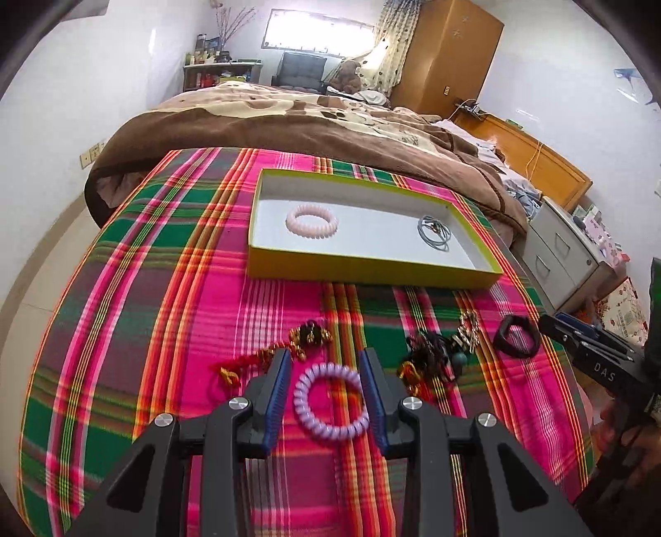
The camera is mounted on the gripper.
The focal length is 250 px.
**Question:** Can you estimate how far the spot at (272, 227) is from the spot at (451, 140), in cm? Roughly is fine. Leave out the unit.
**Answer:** 140

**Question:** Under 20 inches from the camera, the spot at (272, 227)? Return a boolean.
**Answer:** True

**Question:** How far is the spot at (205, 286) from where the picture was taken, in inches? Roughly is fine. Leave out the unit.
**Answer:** 7

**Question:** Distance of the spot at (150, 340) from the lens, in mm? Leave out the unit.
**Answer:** 145

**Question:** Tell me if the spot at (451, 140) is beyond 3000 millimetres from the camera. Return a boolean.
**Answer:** False

